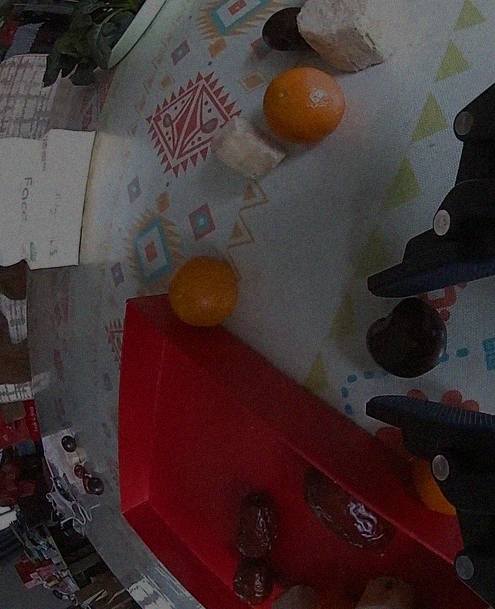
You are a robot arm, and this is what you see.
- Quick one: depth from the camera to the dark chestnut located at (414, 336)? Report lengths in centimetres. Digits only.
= 9.9
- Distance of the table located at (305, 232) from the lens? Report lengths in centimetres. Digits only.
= 14.9
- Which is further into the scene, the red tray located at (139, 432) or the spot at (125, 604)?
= spot at (125, 604)
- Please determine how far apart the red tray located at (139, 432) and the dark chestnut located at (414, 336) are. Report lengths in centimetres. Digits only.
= 22.1
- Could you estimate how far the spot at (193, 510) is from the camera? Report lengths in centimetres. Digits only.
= 24.1
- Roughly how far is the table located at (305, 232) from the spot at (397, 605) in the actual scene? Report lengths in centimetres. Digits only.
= 18.8
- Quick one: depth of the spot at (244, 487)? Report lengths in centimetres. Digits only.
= 19.3
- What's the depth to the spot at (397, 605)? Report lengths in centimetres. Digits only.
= 10.3
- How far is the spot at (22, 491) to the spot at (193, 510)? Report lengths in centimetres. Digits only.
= 359.6
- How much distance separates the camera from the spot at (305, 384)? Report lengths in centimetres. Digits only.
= 15.8
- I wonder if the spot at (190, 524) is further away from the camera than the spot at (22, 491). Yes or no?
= no
